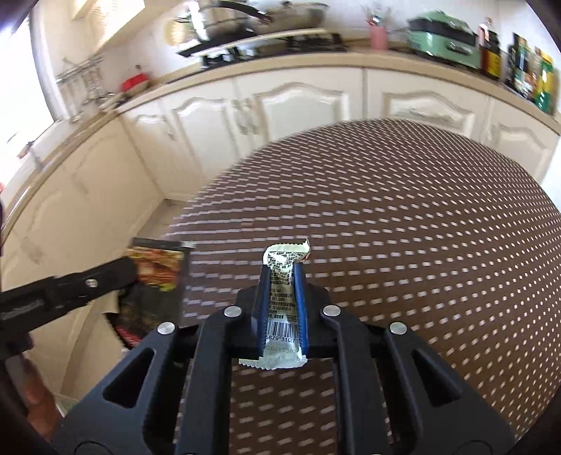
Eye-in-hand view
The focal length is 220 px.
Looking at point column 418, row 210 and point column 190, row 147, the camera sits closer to point column 418, row 210.
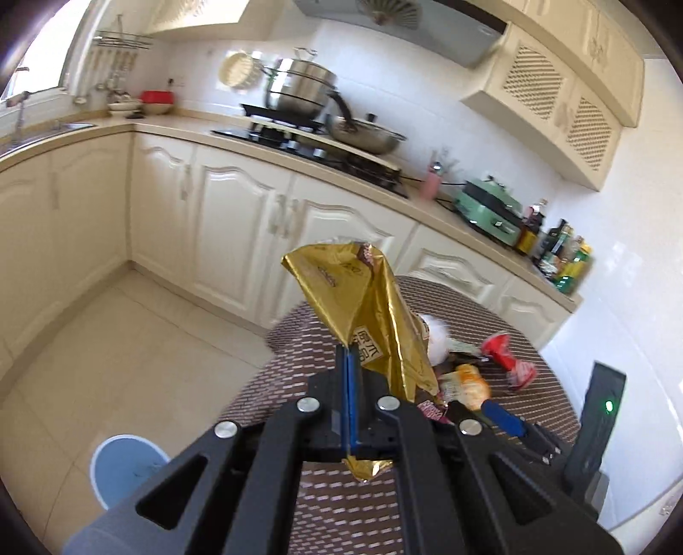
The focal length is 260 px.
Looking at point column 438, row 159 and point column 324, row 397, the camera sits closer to point column 324, row 397.
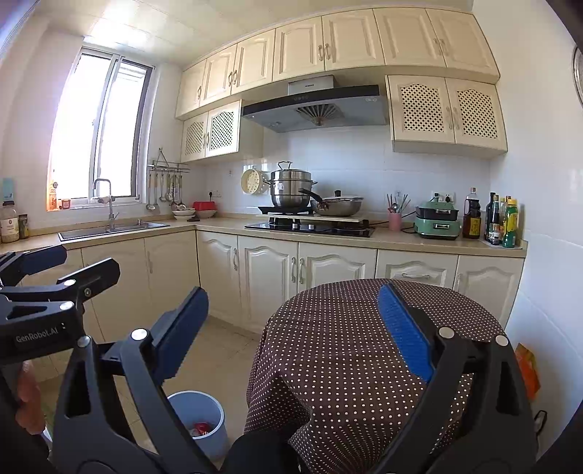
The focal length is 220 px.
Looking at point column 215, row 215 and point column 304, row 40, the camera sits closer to point column 304, row 40.
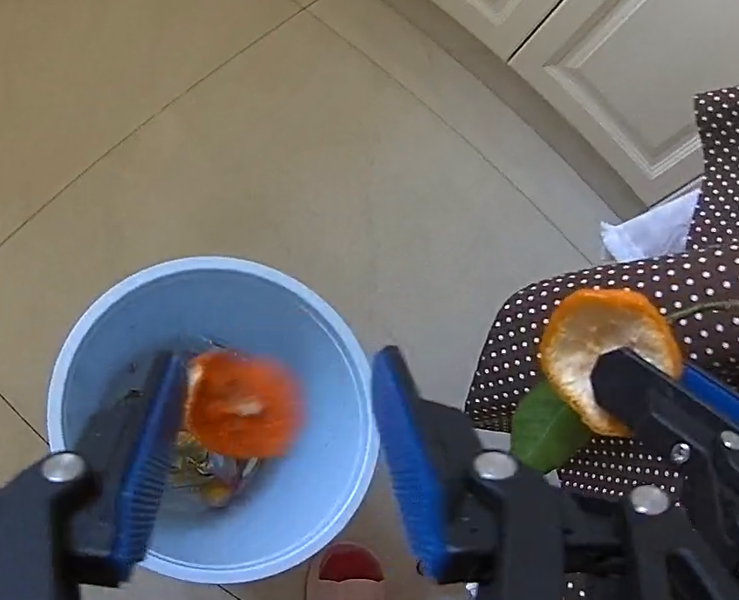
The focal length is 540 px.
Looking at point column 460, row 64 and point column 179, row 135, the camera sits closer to point column 179, row 135.
